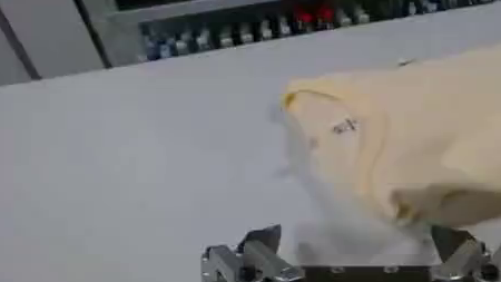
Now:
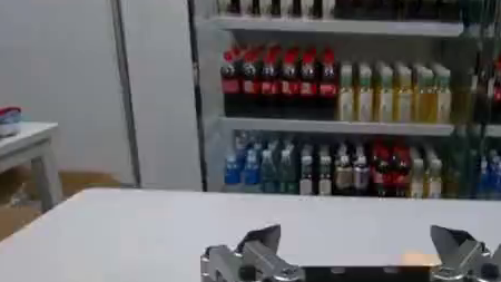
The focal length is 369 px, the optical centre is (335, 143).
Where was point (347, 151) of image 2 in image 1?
[270, 25]
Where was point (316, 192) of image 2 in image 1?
hidden
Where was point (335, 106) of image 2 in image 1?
out of view
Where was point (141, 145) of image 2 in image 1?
[44, 71]
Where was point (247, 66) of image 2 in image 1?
out of view
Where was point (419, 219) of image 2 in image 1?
[326, 47]
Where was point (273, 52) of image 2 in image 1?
out of view
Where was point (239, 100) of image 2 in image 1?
out of view
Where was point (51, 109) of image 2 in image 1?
out of view
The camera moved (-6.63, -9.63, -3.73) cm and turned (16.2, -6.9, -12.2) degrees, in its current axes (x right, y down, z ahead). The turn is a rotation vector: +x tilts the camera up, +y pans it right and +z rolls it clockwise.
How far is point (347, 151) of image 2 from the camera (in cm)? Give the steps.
Same point in image 1: (270, 25)
Lens distortion: small
Corrected for the turn = (270, 25) rotated by (-16.2, 6.9, 12.2) degrees = (331, 127)
Shift in y = 127 - 151 = -24 px
Pixels from centre = 127 - 143 = -16 px
Depth = (focal length * move down - pixels from centre * move ahead) / shift = (369 * (-9.63) - (-16) * (-3.73)) / (-24) = (-3553.47 - 59.68) / (-24) = -3613.15 / (-24) = 150.5 cm
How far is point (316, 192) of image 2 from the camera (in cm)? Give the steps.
Same point in image 1: hidden, so can't triangulate
Depth by eye ~ 147.9 cm
